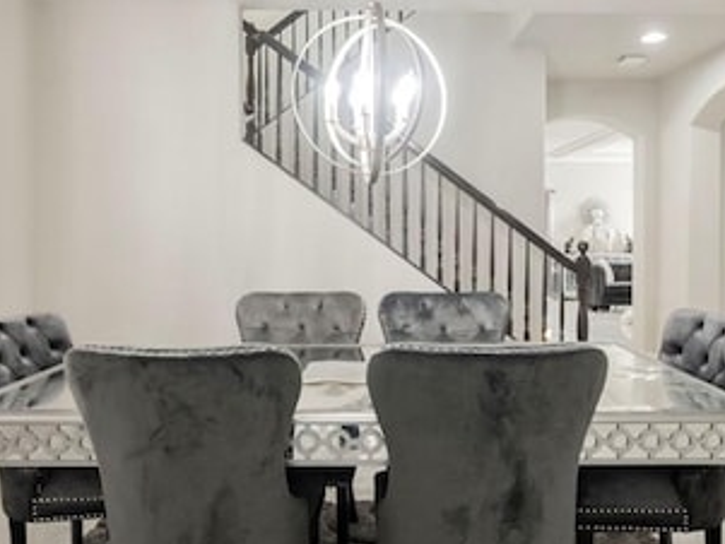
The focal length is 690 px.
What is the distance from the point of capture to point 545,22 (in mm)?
4649

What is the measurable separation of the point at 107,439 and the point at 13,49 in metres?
3.03

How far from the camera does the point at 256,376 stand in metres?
1.57

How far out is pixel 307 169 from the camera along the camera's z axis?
546 centimetres

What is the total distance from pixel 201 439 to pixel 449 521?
1.97 ft

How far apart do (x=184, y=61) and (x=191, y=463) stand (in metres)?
3.07

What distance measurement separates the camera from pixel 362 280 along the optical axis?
4.35m

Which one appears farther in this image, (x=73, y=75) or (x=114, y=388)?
(x=73, y=75)

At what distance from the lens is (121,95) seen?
410cm

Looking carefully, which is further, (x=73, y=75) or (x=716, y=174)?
(x=716, y=174)

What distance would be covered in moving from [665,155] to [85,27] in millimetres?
4990

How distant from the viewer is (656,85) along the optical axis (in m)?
6.40

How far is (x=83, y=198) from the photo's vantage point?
4116 millimetres

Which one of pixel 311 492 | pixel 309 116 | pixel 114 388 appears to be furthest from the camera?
pixel 309 116

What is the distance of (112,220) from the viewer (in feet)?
13.6

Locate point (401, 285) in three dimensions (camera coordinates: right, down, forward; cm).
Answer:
(25, 8, 437)

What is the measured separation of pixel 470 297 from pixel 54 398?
1835 millimetres

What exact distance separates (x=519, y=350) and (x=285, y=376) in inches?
20.8

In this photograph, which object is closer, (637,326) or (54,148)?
(54,148)

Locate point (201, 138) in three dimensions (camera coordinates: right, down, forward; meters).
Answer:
(-0.95, -0.80, 4.10)

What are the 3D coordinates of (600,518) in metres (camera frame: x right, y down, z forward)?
(0.66, 0.68, 1.94)

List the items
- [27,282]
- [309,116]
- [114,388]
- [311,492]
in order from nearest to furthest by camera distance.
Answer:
[114,388] → [311,492] → [27,282] → [309,116]

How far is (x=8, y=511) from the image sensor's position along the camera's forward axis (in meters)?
2.09
